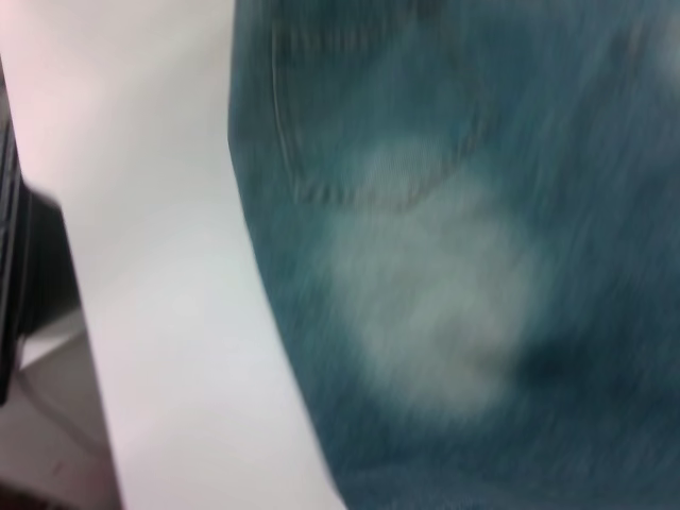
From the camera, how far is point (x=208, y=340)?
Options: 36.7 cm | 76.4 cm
36.7 cm
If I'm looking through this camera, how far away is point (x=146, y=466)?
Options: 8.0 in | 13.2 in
13.2 in
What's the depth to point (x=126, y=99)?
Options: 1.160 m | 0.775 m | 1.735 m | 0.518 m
0.518 m
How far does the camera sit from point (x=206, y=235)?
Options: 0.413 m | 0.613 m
0.413 m
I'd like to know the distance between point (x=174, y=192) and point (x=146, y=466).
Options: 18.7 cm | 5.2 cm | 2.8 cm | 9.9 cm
18.7 cm
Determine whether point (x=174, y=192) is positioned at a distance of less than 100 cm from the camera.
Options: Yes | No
Yes
